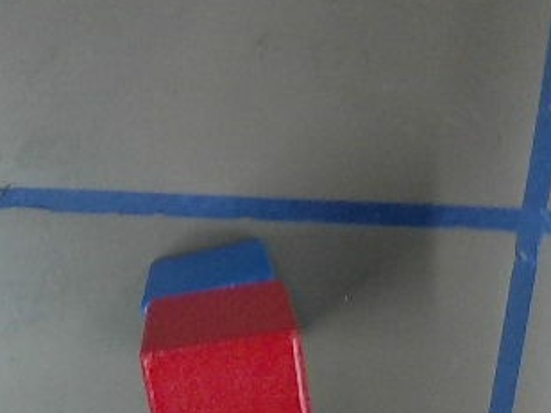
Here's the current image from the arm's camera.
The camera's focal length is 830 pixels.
In the comparison between point (448, 236) and point (269, 313), the closer to the camera is point (269, 313).
Measured in 3D, the distance from point (190, 213) to point (525, 233) is 0.135 meters.
The camera sees point (224, 2) at a depth of 0.319 meters.
The z-distance from the camera to point (84, 374) is 0.350 meters.
Point (525, 233) lies at roughly 0.351 meters from the camera.
Straight-line distance, point (58, 356) to point (448, 236): 0.170 meters.
A string stretched from point (84, 374) to point (224, 2) would measure 0.165 meters.
